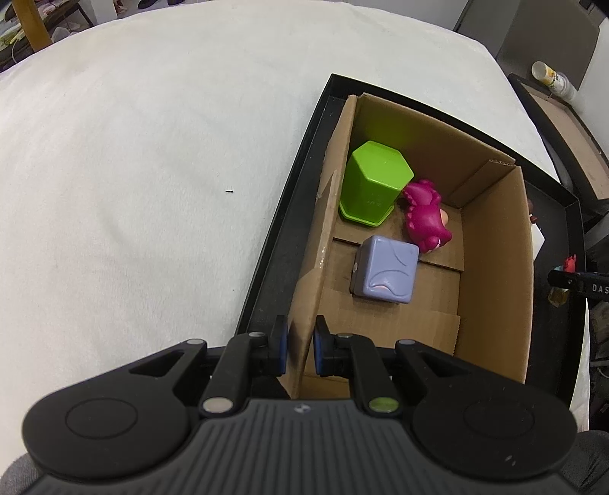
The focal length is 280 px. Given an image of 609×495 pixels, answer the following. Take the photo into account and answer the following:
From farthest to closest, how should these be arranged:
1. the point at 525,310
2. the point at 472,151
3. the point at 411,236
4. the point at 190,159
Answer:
1. the point at 190,159
2. the point at 411,236
3. the point at 472,151
4. the point at 525,310

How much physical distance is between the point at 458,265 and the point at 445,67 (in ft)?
1.236

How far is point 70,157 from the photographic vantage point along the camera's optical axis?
249 millimetres

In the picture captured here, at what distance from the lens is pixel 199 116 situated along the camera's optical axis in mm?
278

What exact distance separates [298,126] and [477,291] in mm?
240

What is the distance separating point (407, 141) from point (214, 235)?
0.176m

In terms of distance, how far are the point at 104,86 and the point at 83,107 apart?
0.046m

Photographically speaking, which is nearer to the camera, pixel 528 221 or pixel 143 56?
pixel 528 221

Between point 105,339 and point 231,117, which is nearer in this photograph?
point 105,339

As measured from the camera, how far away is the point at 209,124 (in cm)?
27.4

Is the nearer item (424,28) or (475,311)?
(475,311)

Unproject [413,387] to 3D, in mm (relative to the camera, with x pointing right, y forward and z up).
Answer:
(33, 73, -39)

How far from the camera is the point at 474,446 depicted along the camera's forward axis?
1.58 inches

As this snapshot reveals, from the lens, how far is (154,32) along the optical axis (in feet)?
1.117

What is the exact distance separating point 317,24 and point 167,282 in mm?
466

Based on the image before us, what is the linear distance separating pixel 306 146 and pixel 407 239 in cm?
12.8

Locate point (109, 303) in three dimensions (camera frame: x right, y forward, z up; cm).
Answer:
(-16.9, 20.6, -4.2)

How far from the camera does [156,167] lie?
25.1 cm

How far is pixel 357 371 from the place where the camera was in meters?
0.076

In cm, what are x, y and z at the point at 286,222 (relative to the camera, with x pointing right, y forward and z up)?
(-1.3, 24.3, 2.9)

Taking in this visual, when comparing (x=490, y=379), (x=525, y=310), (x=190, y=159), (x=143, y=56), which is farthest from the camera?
(x=143, y=56)

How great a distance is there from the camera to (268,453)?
0.045 m

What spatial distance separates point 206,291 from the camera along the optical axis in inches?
8.65
